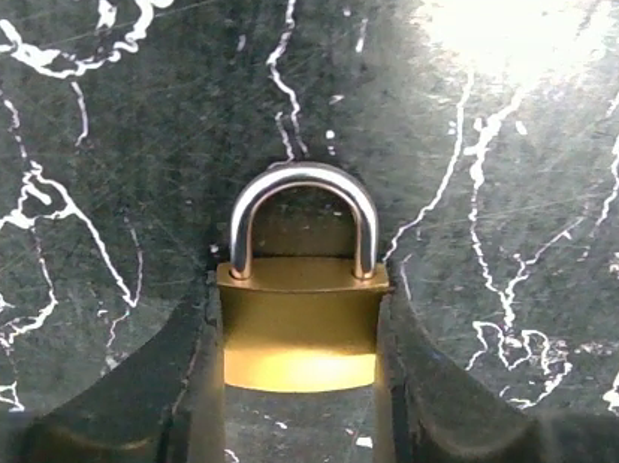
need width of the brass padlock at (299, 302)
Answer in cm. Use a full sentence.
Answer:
The width of the brass padlock at (299, 302) is 3.7 centimetres.
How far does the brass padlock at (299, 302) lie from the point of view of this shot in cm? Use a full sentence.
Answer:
The scene depth at the brass padlock at (299, 302) is 13.9 centimetres.
